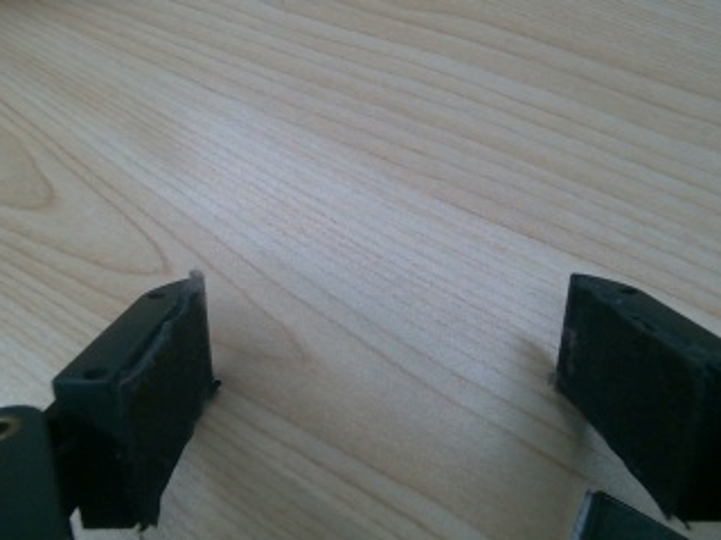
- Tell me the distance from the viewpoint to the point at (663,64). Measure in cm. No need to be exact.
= 17
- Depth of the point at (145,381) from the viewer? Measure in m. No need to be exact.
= 0.06
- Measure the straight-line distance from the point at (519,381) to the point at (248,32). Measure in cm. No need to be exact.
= 14
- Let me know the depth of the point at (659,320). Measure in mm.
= 74
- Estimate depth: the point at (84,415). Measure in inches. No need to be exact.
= 2
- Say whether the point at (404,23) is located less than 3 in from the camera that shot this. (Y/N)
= N
